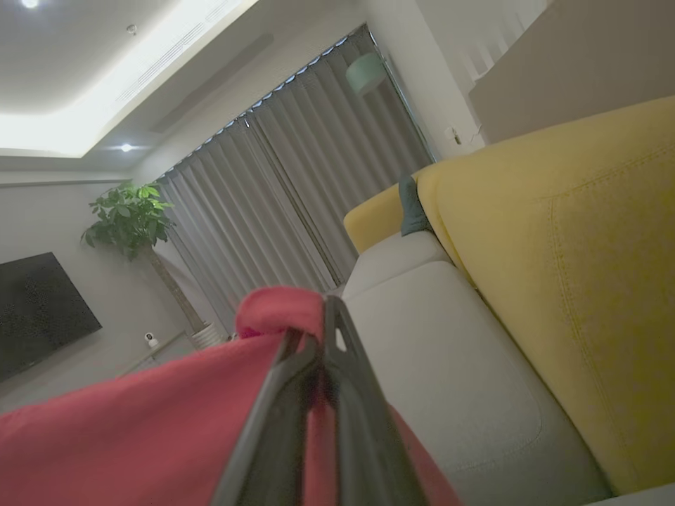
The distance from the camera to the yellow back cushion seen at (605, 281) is 36 centimetres.
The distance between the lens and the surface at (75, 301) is 255 centimetres.
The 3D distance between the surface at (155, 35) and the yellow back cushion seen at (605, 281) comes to 335 centimetres.
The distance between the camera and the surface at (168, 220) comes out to 330 centimetres.
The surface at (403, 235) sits 235 centimetres from the camera.
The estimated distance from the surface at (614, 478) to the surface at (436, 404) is 26 centimetres.
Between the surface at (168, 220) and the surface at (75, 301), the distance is 110 centimetres.
